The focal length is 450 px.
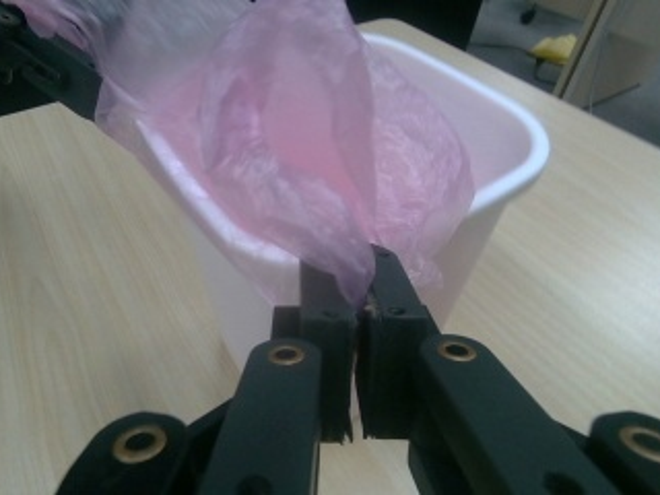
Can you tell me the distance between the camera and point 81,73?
0.546 ft

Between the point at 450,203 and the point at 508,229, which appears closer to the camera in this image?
the point at 450,203

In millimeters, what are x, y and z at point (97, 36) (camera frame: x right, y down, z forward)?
(-89, -81, 166)

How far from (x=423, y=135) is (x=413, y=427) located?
0.355ft

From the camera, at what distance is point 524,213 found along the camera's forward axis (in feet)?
1.216

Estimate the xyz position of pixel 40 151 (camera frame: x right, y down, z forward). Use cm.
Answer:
(-26.5, -8.8, 39.1)

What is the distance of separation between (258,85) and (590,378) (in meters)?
0.257

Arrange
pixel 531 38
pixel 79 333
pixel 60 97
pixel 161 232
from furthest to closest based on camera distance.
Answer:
pixel 531 38 > pixel 161 232 > pixel 79 333 > pixel 60 97

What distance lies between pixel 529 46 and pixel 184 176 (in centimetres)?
226.0

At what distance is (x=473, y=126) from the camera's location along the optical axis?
190 millimetres

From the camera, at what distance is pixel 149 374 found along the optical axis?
257 mm

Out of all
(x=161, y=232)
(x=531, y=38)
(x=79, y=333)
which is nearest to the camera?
(x=79, y=333)

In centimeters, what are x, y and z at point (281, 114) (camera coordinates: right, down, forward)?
(-1.6, -4.2, 14.2)

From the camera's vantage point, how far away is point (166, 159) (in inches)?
5.21

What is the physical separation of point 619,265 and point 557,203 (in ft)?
0.229

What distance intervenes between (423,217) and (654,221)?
331 millimetres

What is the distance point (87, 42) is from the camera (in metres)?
0.168

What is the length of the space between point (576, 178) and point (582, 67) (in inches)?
54.08

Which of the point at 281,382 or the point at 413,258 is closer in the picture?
the point at 281,382

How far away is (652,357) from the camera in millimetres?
287

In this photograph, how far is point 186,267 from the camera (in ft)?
1.026

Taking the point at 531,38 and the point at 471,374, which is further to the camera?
the point at 531,38

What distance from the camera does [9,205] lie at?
1.126ft
